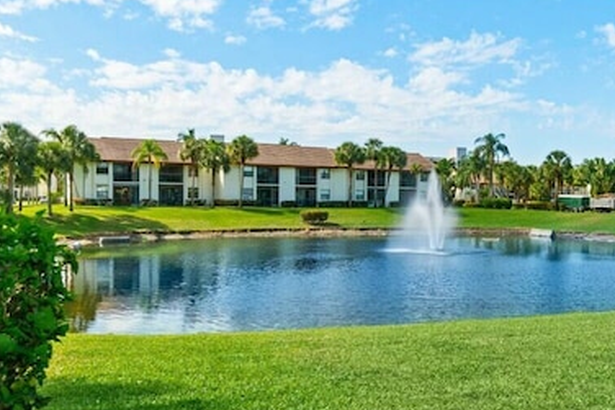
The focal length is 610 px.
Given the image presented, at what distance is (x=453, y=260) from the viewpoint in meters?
30.9

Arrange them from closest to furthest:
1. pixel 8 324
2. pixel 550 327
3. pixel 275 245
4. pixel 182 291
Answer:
1. pixel 8 324
2. pixel 550 327
3. pixel 182 291
4. pixel 275 245

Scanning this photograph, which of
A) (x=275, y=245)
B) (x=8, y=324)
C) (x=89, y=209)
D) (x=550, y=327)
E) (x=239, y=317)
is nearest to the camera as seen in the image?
(x=8, y=324)

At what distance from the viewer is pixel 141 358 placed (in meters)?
8.42

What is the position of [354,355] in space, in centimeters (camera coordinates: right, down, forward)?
(61, 191, 787)

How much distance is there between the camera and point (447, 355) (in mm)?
7539

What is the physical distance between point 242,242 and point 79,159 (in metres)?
23.9

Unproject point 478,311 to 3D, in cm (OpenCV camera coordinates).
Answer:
(480, 298, 1685)

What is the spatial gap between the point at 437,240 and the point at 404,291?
23254 mm

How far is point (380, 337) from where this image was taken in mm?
9401

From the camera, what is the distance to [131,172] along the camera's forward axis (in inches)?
2796

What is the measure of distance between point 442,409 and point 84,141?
59613mm

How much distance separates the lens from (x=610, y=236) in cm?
4538

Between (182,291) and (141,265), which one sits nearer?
(182,291)

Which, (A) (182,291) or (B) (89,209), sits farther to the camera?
(B) (89,209)

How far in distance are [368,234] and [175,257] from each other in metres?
20.9

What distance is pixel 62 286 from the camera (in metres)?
3.47

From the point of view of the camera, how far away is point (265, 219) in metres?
58.3

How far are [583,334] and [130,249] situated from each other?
1307 inches

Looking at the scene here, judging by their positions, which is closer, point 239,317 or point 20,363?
point 20,363

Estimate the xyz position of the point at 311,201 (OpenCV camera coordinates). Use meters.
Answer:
(0.68, -0.44, 77.00)

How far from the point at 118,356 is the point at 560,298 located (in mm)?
14794

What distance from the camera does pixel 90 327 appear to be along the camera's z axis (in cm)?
1572
